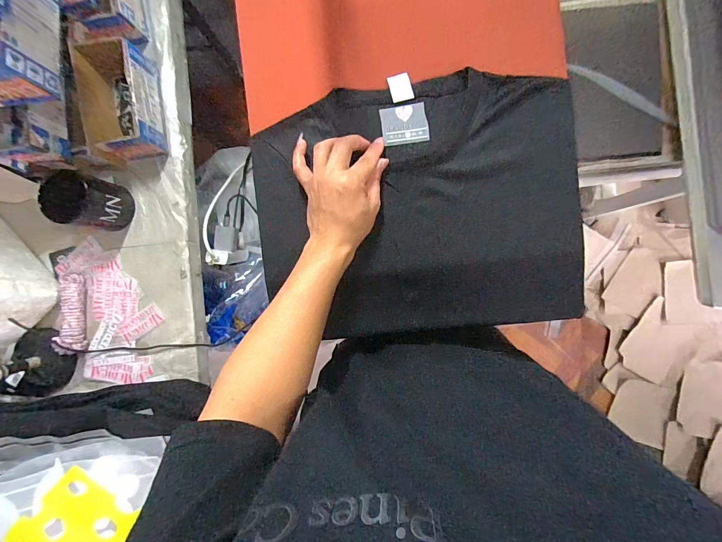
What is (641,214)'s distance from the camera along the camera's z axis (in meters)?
1.247

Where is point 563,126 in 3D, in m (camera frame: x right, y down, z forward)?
(0.238, -0.170, 0.415)

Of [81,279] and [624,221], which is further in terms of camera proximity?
[624,221]

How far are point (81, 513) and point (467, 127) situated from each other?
806 millimetres

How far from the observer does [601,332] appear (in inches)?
50.90

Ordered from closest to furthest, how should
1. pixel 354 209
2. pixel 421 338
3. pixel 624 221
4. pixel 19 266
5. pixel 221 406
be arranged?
pixel 221 406, pixel 354 209, pixel 421 338, pixel 19 266, pixel 624 221

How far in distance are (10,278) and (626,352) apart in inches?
66.62

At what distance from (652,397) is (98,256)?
5.663ft

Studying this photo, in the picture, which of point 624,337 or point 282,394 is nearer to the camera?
point 282,394

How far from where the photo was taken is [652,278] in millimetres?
1238

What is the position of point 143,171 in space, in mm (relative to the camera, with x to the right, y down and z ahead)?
(-377, -173, 612)

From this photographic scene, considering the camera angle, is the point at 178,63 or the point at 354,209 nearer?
the point at 354,209

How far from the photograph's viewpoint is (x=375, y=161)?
0.416 meters

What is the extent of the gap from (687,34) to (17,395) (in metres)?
1.150

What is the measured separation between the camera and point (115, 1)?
1.795 feet

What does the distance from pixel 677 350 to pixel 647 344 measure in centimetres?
10.5

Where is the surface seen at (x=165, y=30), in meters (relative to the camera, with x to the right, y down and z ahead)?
(-0.338, -0.416, 0.612)

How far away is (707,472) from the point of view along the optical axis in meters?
1.260

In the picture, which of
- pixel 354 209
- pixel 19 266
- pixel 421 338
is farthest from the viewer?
pixel 19 266

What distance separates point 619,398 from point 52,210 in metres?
1.691

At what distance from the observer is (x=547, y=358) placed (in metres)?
1.314

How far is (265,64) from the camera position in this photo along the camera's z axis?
1.535 feet

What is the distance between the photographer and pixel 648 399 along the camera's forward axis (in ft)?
4.217
